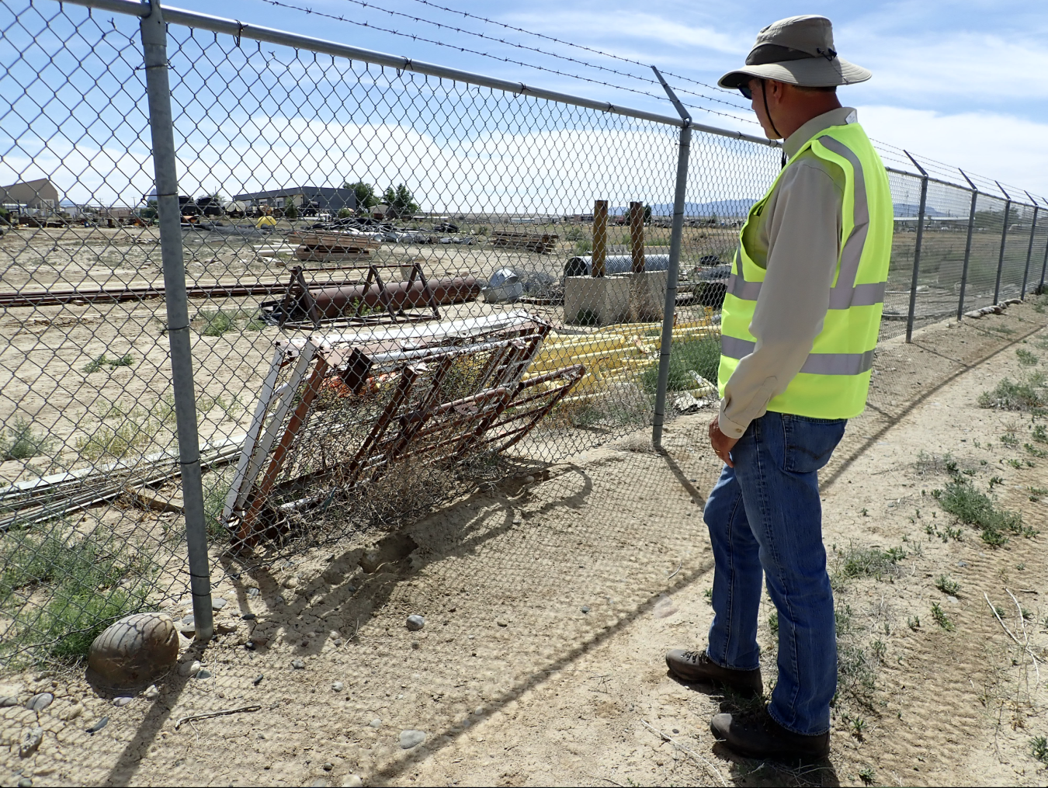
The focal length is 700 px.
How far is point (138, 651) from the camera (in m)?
2.725
